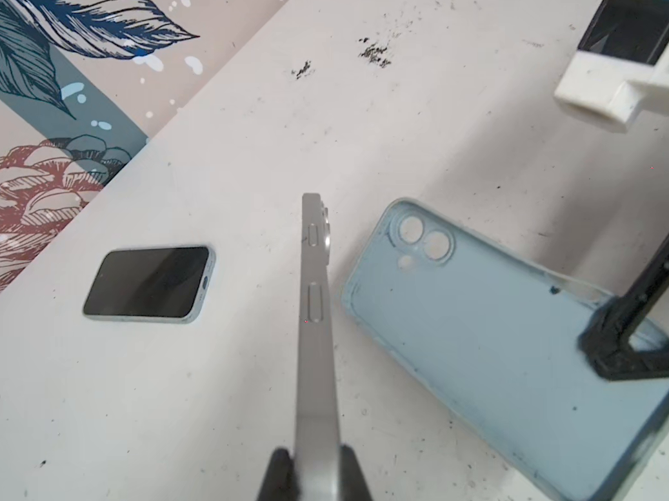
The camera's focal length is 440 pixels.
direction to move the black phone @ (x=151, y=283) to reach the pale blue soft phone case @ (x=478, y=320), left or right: right
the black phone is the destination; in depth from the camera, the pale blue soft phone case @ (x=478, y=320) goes farther
